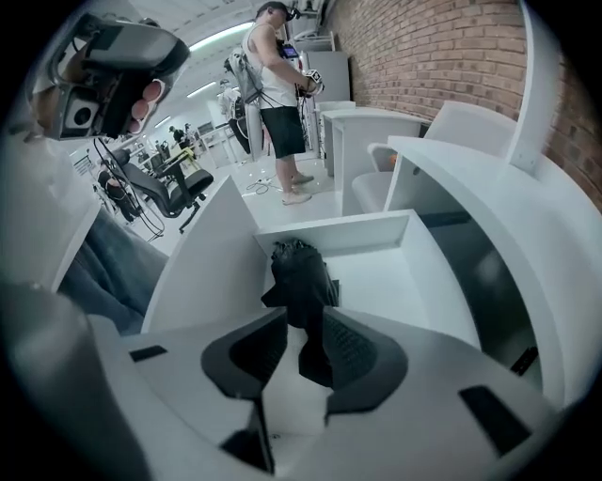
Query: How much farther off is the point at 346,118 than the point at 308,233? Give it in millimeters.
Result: 316
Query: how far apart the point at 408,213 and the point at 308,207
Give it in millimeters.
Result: 1134
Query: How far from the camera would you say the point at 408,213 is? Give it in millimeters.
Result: 215
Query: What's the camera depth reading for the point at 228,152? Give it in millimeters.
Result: 2967
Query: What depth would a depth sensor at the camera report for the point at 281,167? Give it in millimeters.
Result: 1272
